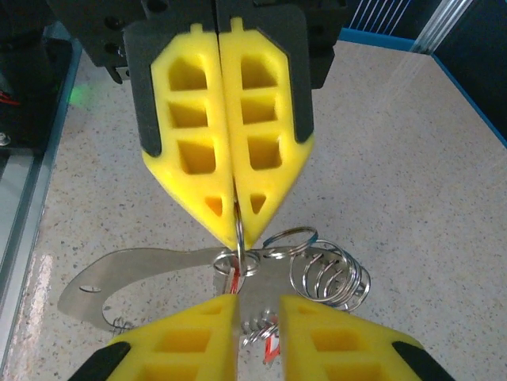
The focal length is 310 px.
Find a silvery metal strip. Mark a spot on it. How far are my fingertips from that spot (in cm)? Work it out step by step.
Where the fingertips would meet: pixel (259, 309), depth ≈ 9.3 cm
Silvery metal strip: pixel (423, 45), depth ≈ 75.9 cm
Ahead = object depth - fingertip depth = 75.9 - 9.3 = 66.6 cm
Right of the fingertips ≈ 41.6 cm
Down from the fingertips ≈ -40.0 cm
Straight-line distance = √(ahead² + right² + down²) = √(66.6² + 41.6² + (-40.0)²) = 88.1 cm
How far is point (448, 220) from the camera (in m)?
0.409
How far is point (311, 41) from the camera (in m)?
0.126
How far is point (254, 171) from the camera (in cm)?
9.2
